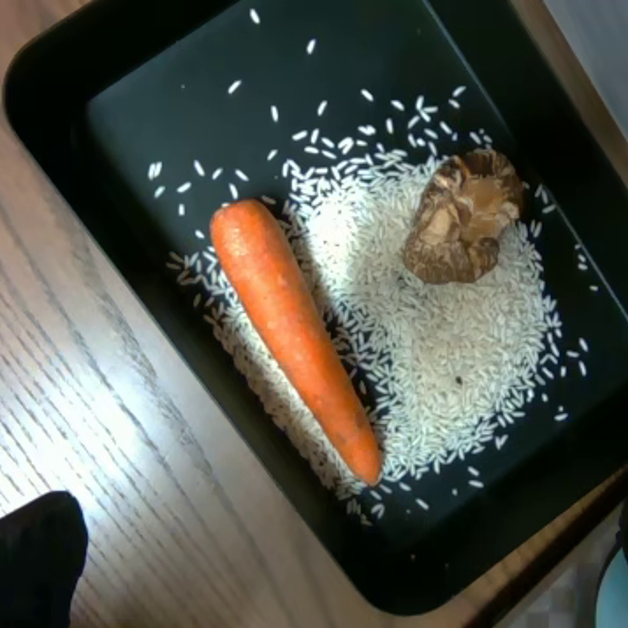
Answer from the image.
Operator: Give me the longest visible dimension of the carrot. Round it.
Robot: 13 cm
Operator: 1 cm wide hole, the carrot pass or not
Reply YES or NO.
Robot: NO
